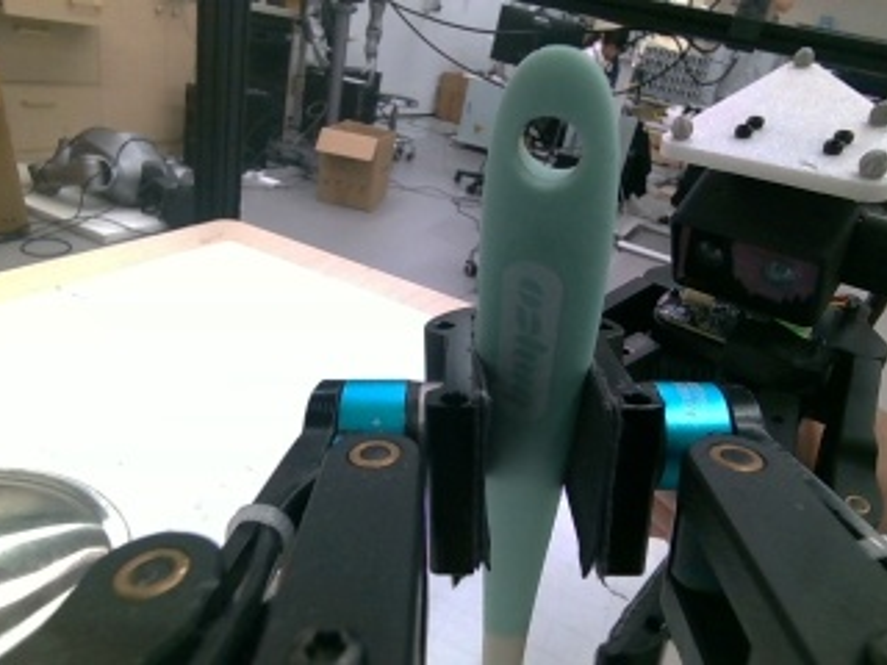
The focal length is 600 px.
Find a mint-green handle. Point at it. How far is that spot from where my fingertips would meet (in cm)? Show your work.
Where the fingertips would meet: pixel (511, 371), depth ~ 11.4 cm
Mint-green handle: pixel (547, 225), depth ~ 7.9 cm
Ahead = object depth - fingertip depth = 7.9 - 11.4 = -3.5 cm
Right of the fingertips ~ 0.2 cm
Down from the fingertips ~ -2.1 cm
Distance = sqrt(ahead**2 + right**2 + down**2) = sqrt((-3.5)**2 + 0.2**2 + (-2.1)**2) = 4.1 cm
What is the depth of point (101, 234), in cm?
210.3
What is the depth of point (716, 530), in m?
0.063
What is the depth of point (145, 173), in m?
2.253
